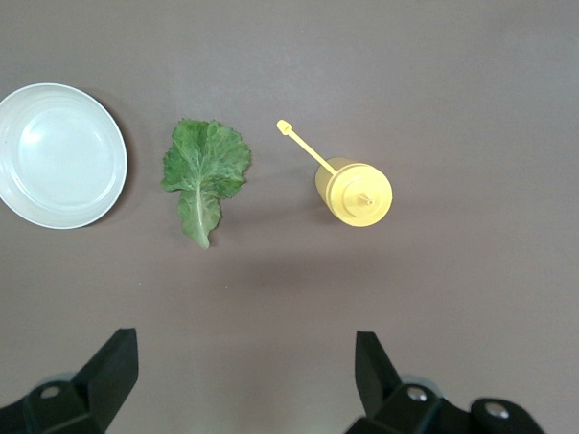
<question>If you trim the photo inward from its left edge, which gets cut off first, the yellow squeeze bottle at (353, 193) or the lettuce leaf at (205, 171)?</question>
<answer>The lettuce leaf</answer>
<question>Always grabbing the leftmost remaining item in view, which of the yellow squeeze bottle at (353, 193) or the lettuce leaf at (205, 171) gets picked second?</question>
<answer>The yellow squeeze bottle</answer>
